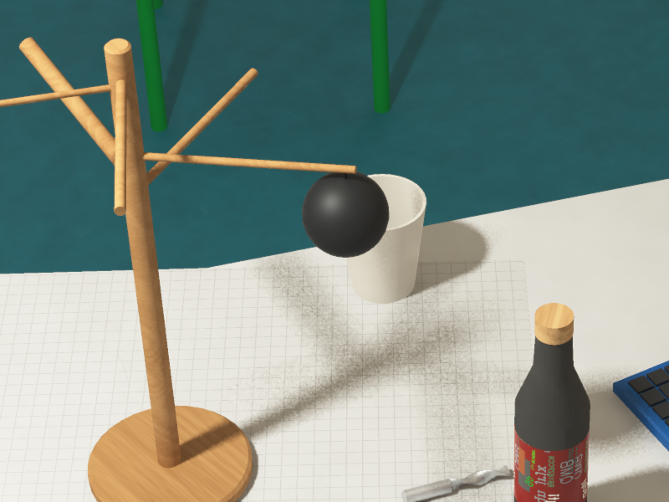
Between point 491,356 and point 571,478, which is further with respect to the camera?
point 491,356

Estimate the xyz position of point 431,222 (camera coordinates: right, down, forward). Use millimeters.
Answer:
(154, -46, 3631)

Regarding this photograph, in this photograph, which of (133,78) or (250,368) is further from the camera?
(250,368)

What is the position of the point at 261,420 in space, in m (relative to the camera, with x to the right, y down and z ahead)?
(-0.065, 0.150, 2.013)

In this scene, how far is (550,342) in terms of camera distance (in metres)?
1.75

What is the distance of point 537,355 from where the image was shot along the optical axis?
1.77 metres

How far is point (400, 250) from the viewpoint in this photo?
6.828ft

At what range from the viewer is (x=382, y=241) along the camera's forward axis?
6.781 ft

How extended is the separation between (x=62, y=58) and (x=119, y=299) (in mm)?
1948

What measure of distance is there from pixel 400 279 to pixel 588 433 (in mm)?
345

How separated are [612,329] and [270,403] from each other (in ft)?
1.06

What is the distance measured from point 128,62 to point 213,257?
190.3cm

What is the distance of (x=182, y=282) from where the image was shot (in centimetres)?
216.5

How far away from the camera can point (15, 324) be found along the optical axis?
6.984 feet

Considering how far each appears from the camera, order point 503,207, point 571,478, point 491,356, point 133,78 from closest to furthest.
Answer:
point 133,78
point 571,478
point 491,356
point 503,207

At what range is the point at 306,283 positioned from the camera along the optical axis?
7.074ft

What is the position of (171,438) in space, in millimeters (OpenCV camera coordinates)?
(-138, 159, 1932)

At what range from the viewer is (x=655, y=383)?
2.00 meters

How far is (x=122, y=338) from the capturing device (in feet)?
6.91

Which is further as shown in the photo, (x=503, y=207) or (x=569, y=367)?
(x=503, y=207)

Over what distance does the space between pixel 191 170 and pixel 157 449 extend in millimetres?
1849

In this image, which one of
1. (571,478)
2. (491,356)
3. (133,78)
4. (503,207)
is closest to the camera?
(133,78)

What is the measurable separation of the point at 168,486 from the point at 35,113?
2.06m
